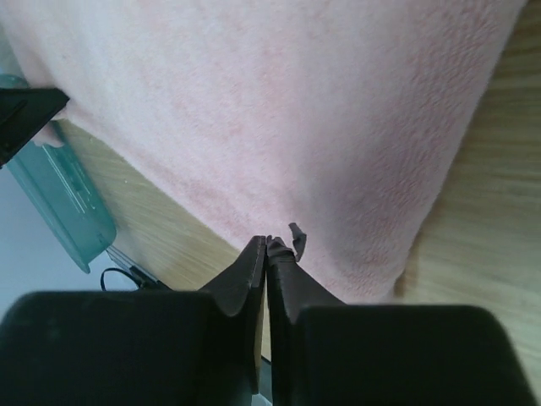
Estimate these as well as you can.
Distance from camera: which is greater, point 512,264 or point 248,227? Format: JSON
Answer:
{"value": "point 248,227"}
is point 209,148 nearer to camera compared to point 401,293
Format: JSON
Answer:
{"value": false}
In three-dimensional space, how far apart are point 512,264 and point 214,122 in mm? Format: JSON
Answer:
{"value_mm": 154}
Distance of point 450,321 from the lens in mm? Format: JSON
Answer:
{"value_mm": 32}
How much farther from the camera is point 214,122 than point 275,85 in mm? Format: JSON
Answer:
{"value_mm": 43}
